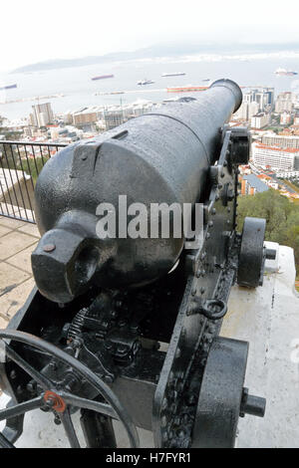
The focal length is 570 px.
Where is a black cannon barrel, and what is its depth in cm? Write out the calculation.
Pixel: (130, 173)
Endpoints: (38, 287), (231, 82)
Span in pixels = √((231 − 38)² + (287 − 82)²) = 282 px
Actual span ≈ 190.0 cm
Depth = focal length × actual span ÷ span in pixels = 570 × 190.0 ÷ 282 = 384.0 cm
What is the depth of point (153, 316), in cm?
466.8
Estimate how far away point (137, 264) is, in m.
3.91
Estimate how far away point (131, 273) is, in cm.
396.1
